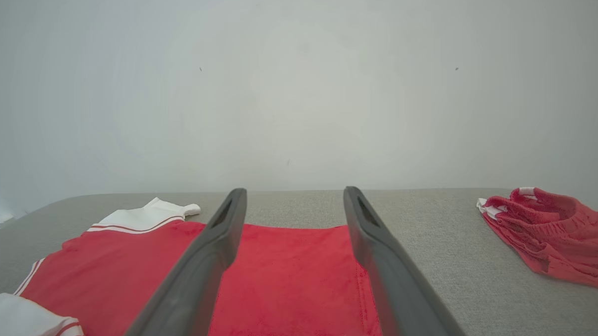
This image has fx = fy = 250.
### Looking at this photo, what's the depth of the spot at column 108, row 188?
Maybe 752mm.

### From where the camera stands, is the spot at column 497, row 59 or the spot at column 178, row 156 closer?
The spot at column 497, row 59 is closer.

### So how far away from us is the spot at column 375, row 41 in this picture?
536mm from the camera.

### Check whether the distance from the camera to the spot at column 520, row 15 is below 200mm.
No.

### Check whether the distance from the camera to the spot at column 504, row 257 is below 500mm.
Yes.

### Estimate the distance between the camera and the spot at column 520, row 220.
Approximately 283mm.

